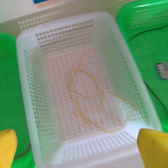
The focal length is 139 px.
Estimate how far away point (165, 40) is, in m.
0.45
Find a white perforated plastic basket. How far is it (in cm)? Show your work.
Location: (32, 105)
Edge pixels: (24, 105), (145, 86)
Apparent size = √((145 − 24)² + (105 − 86)²) = 122 px
Actual size ≈ 27.0 cm
Distance = focal length × actual size ÷ apparent size = 139 × 27.0 ÷ 122 = 30.8 cm
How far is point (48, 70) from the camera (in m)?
0.44
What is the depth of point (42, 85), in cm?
39.6
